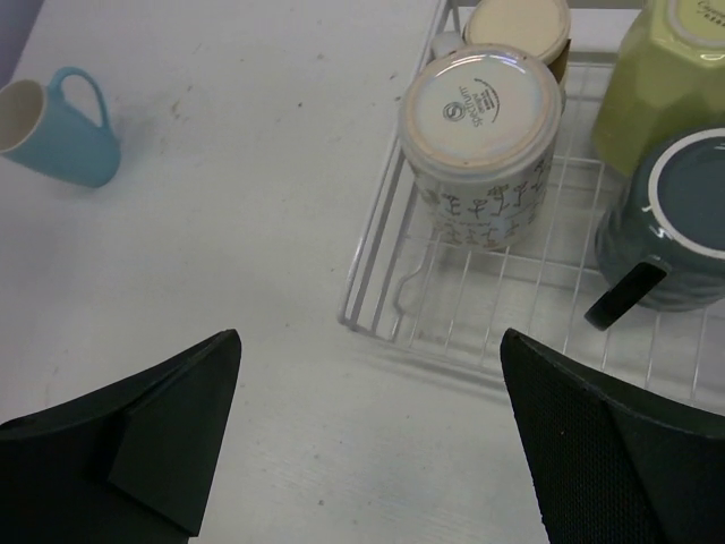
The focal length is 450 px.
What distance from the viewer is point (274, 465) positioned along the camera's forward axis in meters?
0.382

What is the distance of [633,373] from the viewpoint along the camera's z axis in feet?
1.065

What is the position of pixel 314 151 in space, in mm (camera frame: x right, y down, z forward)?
(-58, -128, 448)

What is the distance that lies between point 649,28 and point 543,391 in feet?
0.720

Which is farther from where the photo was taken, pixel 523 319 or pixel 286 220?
pixel 286 220

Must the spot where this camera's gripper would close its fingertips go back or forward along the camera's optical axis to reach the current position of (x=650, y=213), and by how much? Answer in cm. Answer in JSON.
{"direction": "forward", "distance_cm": 7.6}

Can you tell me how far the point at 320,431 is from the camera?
378 millimetres

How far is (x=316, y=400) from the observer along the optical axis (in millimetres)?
386

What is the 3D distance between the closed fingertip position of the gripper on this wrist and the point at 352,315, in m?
0.130

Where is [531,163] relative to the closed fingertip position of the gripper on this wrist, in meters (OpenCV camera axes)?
(0.082, -0.076, 0.074)

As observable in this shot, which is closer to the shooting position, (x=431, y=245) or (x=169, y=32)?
(x=431, y=245)

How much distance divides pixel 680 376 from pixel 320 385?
277mm

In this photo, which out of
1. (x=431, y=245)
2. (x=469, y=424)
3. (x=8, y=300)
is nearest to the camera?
(x=469, y=424)

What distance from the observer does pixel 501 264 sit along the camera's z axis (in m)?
0.371

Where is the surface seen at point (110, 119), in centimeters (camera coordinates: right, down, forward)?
(-32.1, -19.6, 54.1)

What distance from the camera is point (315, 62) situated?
47.5 cm

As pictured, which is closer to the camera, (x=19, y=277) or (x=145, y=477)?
(x=145, y=477)

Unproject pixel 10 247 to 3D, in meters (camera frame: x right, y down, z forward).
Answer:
(-0.439, -0.038, 0.535)

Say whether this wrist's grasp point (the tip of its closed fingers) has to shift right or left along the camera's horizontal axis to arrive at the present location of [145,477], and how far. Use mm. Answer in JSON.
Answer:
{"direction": "left", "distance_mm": 44}

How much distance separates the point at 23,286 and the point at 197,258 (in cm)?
23.8

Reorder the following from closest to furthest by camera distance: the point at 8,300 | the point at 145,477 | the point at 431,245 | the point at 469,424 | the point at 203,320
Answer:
the point at 145,477 → the point at 469,424 → the point at 431,245 → the point at 203,320 → the point at 8,300

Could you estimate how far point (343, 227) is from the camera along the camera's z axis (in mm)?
418

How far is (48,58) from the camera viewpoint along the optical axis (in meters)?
0.604

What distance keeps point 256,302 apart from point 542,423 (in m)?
0.347

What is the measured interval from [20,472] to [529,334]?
340 mm

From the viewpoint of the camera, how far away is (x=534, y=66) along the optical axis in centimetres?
23.0

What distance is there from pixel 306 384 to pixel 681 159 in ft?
1.028
